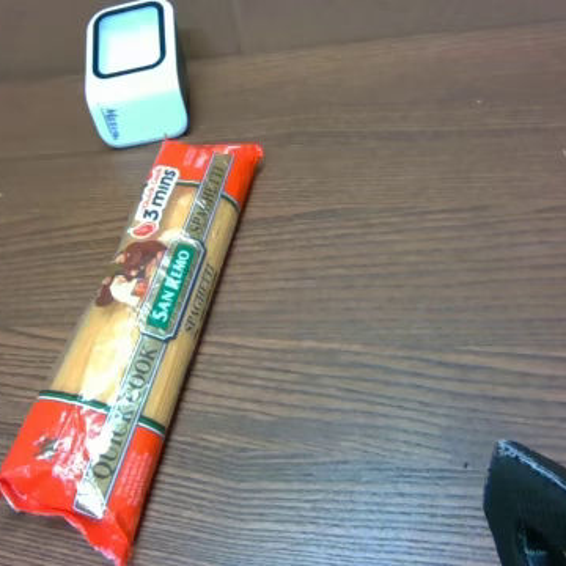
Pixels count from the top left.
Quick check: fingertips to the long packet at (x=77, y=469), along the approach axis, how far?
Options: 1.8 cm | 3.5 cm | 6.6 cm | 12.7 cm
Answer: 12.7 cm
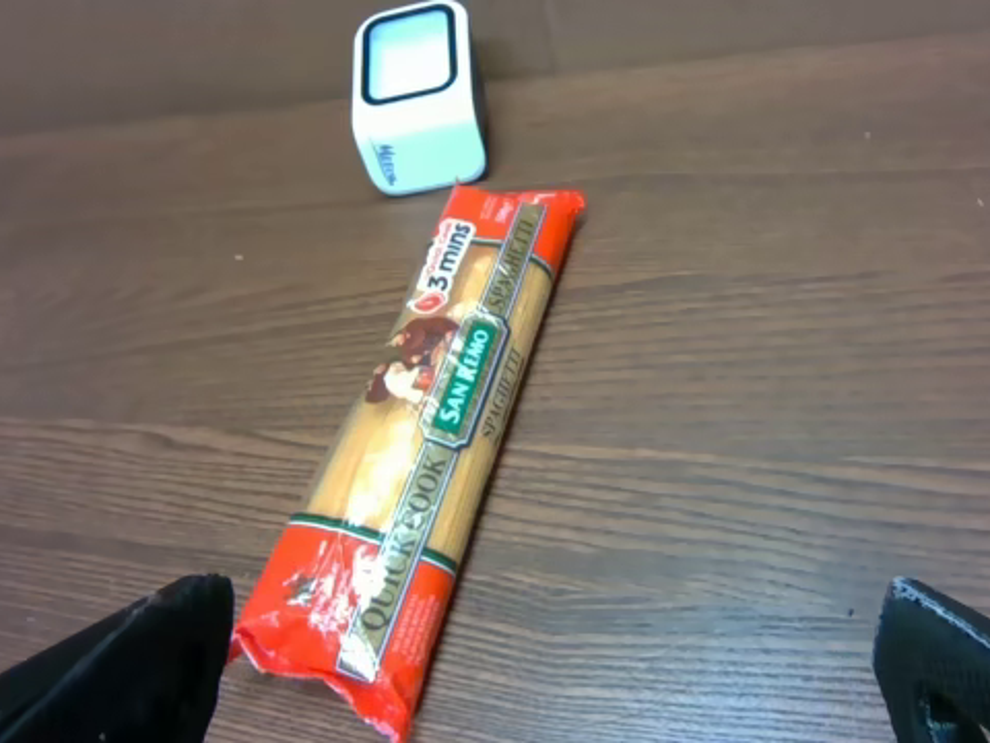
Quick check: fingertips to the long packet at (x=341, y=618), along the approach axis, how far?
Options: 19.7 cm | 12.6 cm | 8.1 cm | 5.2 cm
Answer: 12.6 cm
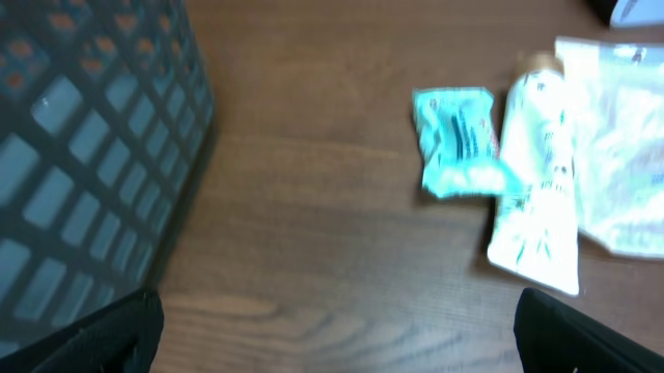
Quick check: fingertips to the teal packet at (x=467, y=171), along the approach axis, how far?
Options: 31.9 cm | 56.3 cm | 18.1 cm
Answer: 18.1 cm
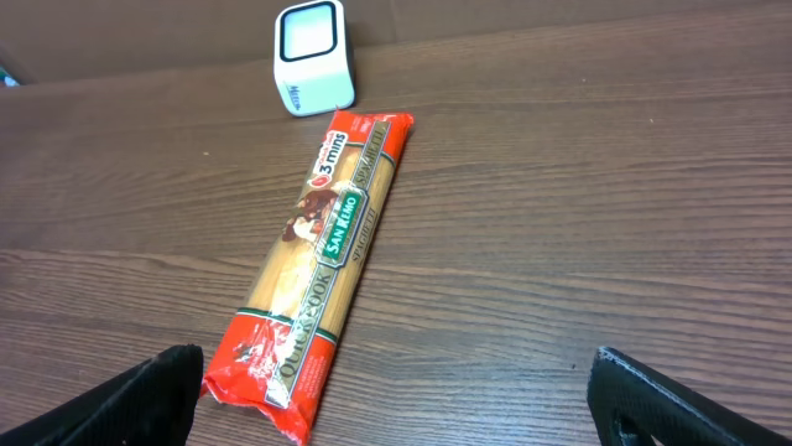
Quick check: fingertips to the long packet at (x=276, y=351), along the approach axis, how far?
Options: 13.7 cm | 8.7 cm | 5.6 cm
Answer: 13.7 cm
